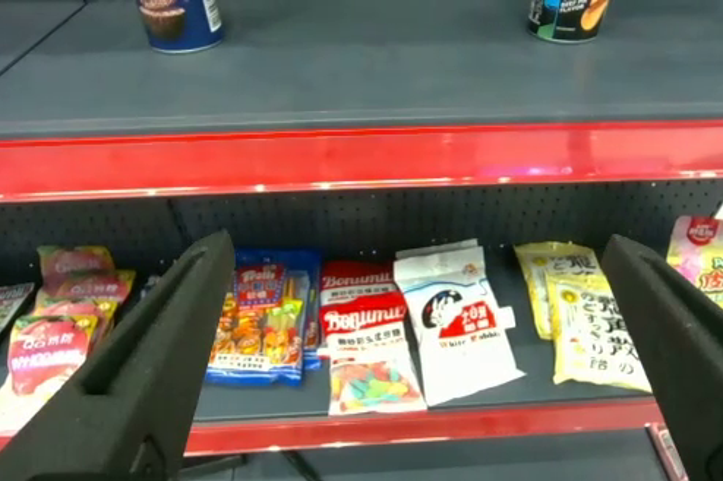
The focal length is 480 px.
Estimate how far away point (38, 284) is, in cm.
79.7
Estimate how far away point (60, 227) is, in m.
0.751
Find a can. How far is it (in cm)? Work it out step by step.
Pixel: (192, 24)
Opposite edges: (145, 26), (223, 26)
Span in the image = 223 − 145 = 78 px
Physical span ≈ 6.3 cm
Depth = focal length × physical span ÷ span in the image = 480 × 6.3 ÷ 78 = 38.8 cm
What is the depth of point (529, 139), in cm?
32.3
